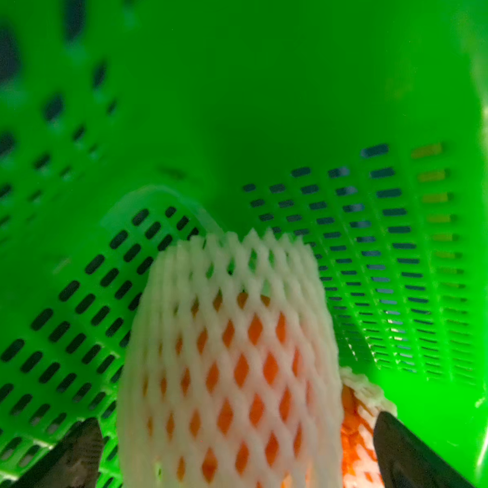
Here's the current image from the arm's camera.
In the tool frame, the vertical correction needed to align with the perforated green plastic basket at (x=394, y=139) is 82 millimeters up.
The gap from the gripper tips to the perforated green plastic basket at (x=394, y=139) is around 92 millimeters.
